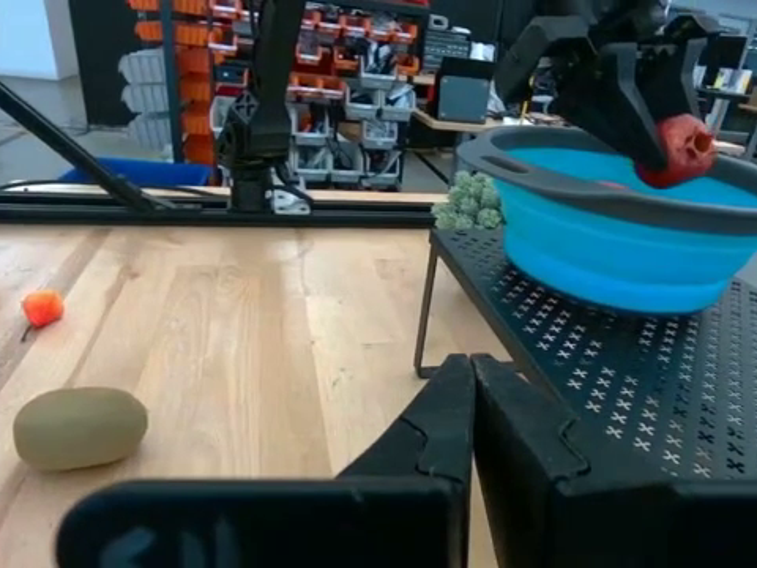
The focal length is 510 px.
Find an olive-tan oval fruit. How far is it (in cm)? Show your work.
Pixel: (79, 426)
Edge pixels: (75, 389), (86, 465)
Size in the image = sqrt((86 - 75)^2 + (465 - 389)^2) = 77 px
Real size ≈ 4.8 cm
Distance from the camera = focal length * real size / size in the image = 510 * 4.8 / 77 = 31.8 cm
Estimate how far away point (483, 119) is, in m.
2.366
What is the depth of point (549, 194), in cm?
23.7
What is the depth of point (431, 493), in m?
0.034
